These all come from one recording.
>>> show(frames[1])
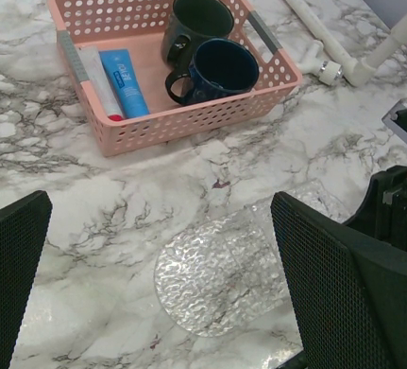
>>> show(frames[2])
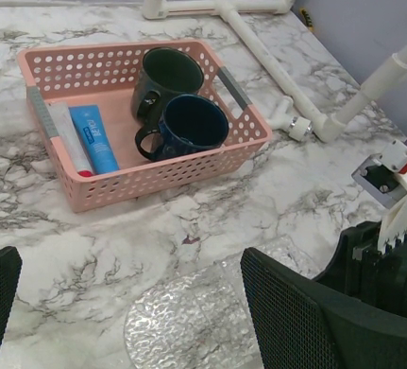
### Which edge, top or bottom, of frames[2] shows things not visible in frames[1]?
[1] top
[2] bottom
1

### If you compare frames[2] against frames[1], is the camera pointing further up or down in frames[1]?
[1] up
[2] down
2

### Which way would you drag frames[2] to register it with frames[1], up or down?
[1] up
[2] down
1

